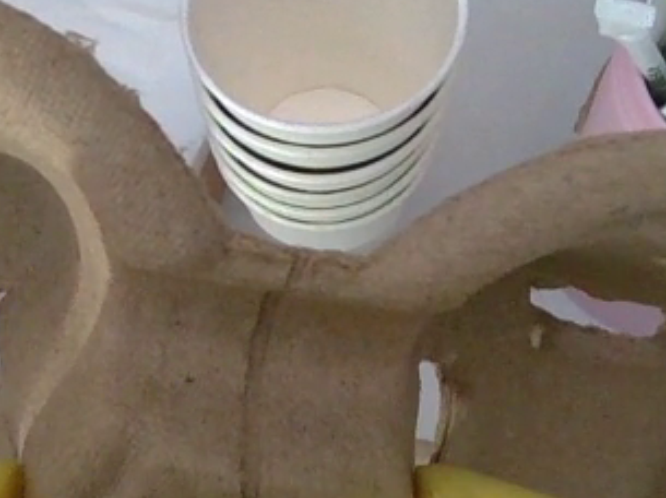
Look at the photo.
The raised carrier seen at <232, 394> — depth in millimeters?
82 millimeters
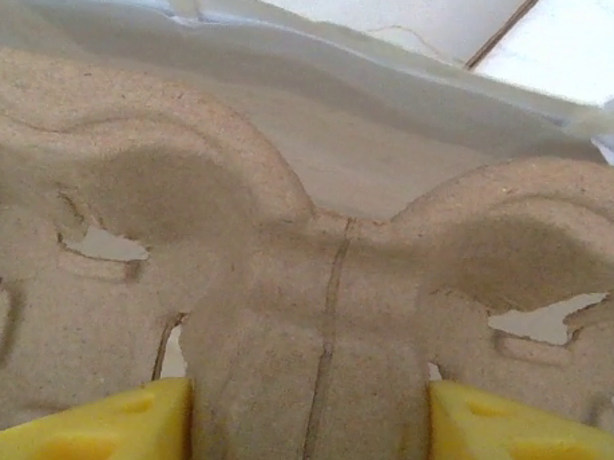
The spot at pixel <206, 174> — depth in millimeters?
89 millimeters
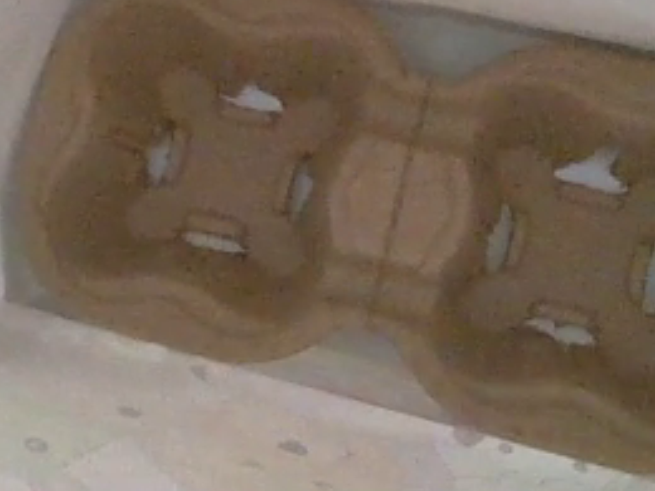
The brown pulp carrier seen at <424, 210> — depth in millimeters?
270 millimeters
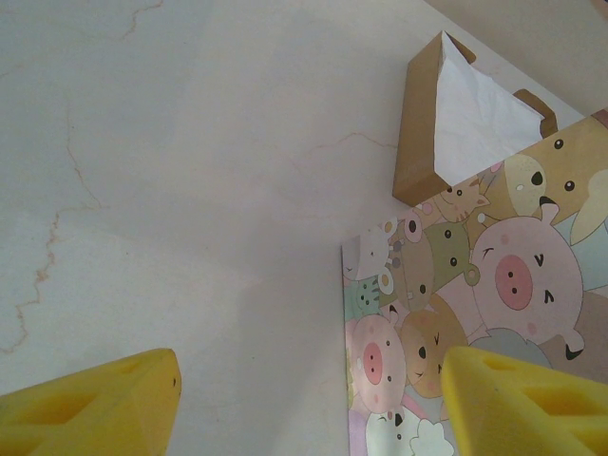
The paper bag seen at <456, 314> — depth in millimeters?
212 millimeters
